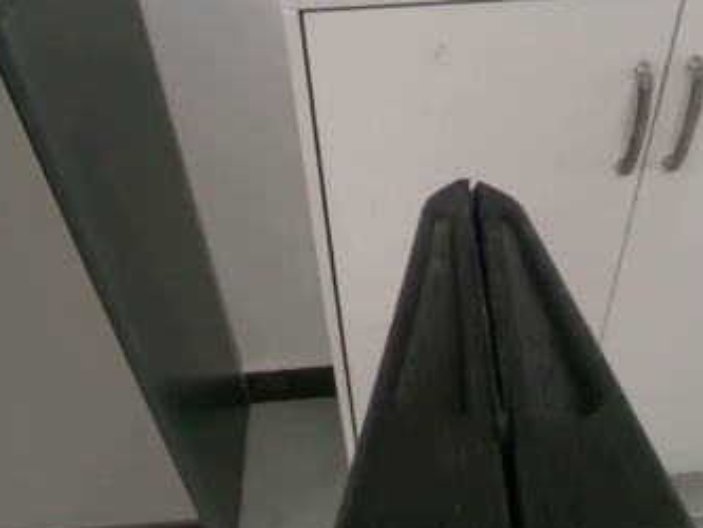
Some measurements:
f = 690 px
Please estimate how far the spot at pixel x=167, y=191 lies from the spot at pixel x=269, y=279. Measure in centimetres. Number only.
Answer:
23.4
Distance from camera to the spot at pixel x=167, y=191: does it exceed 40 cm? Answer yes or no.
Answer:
Yes.
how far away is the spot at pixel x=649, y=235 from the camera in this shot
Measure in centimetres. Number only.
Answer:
57.5
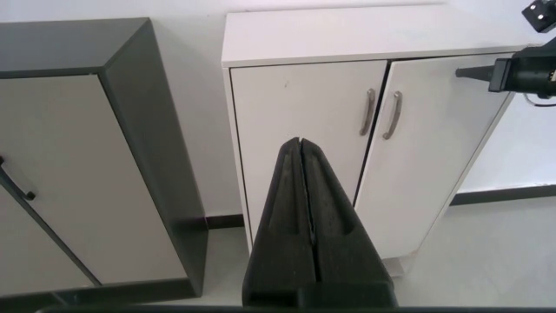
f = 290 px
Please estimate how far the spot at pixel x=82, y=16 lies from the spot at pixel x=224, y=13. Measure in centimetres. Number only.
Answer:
30.5
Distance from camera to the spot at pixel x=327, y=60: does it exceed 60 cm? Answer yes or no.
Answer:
No.
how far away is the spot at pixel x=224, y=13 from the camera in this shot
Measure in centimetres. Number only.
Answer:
62.7
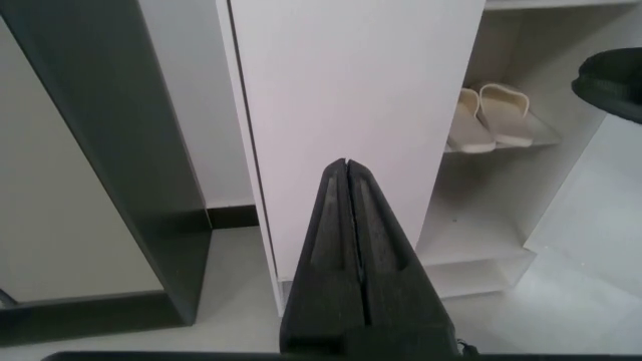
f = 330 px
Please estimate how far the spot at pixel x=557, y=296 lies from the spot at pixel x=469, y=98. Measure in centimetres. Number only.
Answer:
49.4
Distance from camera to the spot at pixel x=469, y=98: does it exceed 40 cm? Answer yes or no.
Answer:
Yes.
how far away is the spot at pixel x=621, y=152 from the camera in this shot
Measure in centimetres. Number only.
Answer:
44.5
